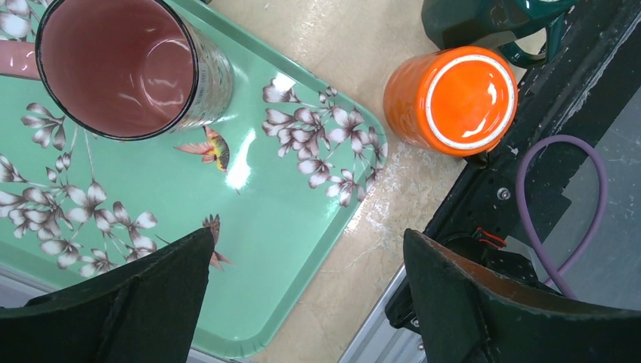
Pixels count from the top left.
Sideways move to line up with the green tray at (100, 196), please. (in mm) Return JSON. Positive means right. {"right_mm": -212}
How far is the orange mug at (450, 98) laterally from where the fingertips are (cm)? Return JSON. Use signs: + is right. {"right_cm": 10.2}
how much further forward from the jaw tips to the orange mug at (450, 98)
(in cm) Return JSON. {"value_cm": 12.7}
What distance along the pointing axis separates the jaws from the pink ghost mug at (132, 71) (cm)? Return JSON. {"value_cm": 17.7}
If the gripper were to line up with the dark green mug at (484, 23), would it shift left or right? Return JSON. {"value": "right"}
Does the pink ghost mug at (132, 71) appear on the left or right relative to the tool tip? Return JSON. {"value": "left"}
